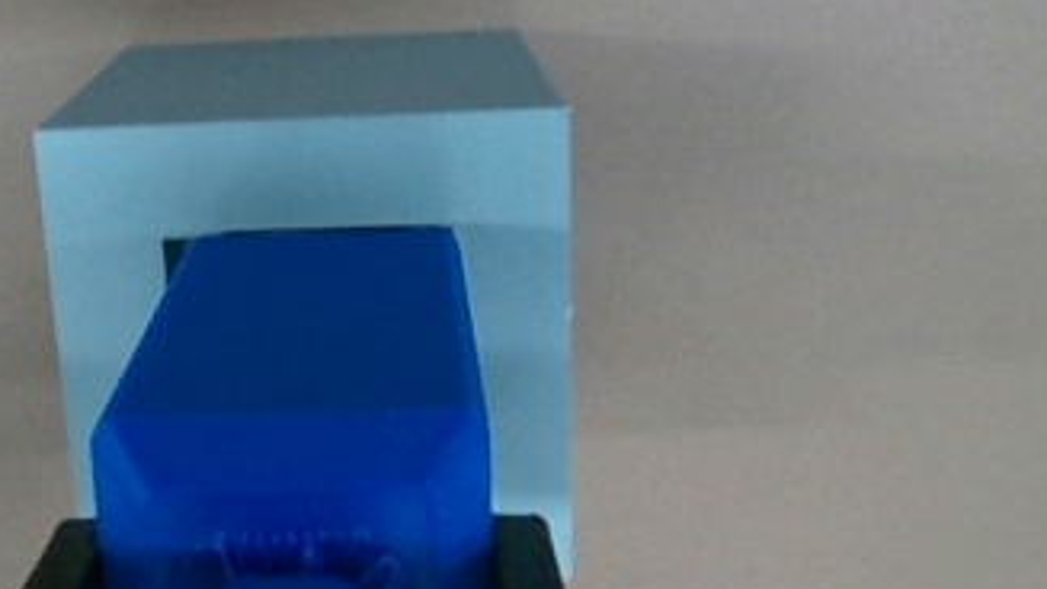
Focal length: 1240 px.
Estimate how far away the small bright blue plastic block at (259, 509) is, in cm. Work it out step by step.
True span ≈ 4.4 cm
Opposite edges: (96, 516), (489, 501)
Apparent span = √((489 − 96)² + (516 − 501)²) = 393 px
Depth = focal length × true span ÷ apparent span = 1240 × 4.4 ÷ 393 = 13.9 cm
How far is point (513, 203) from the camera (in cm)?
21.1
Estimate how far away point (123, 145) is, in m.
0.21
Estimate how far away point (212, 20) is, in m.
0.28
